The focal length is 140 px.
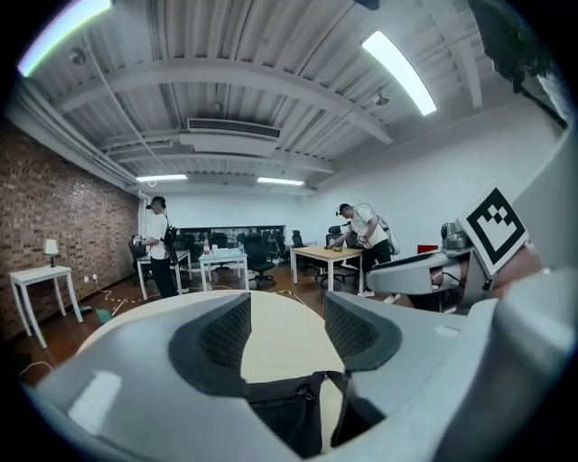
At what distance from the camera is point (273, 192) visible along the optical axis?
4143 mm

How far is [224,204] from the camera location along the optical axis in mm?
4071

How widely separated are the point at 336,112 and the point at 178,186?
3.98 metres

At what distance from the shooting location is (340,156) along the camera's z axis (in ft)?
10.39

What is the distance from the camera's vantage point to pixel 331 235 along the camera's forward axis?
9.823 feet

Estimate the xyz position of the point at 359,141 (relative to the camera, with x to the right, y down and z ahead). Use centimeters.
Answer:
(154.1, -191.0, 246.7)

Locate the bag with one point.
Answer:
(290, 411)

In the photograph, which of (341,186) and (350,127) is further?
(341,186)

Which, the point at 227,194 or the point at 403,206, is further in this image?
the point at 227,194

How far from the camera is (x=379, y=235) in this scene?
1.76m

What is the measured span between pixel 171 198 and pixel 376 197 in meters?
5.51

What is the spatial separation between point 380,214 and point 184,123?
4.02m

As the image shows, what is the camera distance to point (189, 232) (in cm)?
366.5

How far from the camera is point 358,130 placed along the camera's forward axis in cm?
212.5

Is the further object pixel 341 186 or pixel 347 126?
pixel 341 186

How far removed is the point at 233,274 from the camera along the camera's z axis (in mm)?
3384

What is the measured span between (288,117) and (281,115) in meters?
0.12

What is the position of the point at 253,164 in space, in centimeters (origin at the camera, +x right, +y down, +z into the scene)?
(-96.9, -175.4, 345.3)
